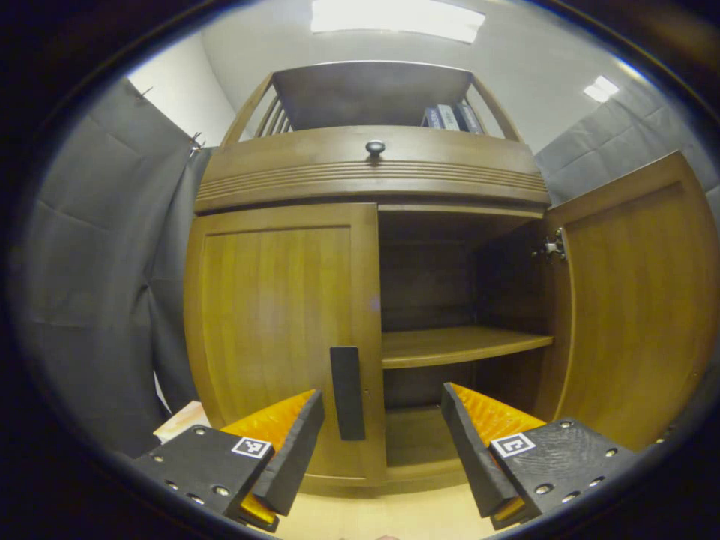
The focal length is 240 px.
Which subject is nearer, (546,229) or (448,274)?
(546,229)

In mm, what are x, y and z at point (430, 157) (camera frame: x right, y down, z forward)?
(43, -81, 131)

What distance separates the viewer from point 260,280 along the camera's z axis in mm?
125

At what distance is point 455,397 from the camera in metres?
0.109

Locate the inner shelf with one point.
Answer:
(460, 345)

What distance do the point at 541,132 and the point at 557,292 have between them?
2.751 ft

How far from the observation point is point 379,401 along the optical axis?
112mm

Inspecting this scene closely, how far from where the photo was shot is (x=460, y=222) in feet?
0.525

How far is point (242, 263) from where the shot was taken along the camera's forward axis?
0.415 feet

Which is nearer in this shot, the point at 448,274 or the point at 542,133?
the point at 448,274

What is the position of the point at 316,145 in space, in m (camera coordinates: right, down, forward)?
(-0.030, -0.093, 0.136)

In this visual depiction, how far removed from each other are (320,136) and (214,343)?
0.537 ft

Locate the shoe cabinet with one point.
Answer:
(366, 247)

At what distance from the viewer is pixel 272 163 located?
13.5 centimetres

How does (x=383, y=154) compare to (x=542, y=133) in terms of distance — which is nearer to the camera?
(x=383, y=154)

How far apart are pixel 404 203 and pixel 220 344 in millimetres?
144

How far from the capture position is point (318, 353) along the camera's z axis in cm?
11.9

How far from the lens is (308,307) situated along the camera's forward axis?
0.122 metres

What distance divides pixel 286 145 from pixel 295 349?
0.146 metres
